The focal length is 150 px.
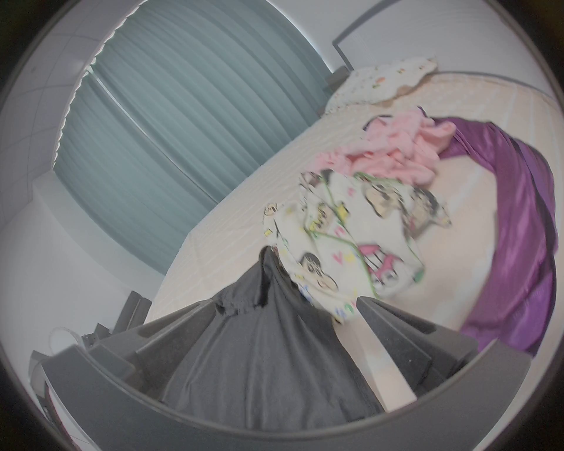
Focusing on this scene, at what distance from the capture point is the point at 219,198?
154.7 centimetres

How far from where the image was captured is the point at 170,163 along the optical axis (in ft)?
4.129

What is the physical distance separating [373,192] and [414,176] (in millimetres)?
104

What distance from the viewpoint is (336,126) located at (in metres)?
0.584

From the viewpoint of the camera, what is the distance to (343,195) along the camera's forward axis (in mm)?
126

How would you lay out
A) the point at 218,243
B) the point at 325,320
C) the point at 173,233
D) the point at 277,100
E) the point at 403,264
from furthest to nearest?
the point at 173,233 → the point at 277,100 → the point at 218,243 → the point at 325,320 → the point at 403,264

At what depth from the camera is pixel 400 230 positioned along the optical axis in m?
0.092

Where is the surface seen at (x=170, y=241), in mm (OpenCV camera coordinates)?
(-1525, 217, 1797)

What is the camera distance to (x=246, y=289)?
9.93 inches

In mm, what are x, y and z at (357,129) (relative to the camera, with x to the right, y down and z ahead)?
(255, -325, 428)

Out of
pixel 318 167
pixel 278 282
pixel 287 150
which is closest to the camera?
pixel 278 282

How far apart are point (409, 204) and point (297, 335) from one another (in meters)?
0.178

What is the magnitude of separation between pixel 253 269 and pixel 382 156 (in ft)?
0.898

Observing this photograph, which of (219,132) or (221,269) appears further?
(219,132)

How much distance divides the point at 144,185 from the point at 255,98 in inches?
58.77

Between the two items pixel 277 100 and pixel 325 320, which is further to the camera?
pixel 277 100

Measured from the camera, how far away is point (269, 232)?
0.318m

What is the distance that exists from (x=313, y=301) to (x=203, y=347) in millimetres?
249

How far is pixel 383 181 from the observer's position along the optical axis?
12.7 centimetres

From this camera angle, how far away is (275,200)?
47.0 centimetres

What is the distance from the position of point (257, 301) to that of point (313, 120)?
1587 mm

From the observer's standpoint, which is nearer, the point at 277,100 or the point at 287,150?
the point at 287,150

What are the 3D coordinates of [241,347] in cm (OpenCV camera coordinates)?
(-6.1, 18.5, 19.0)
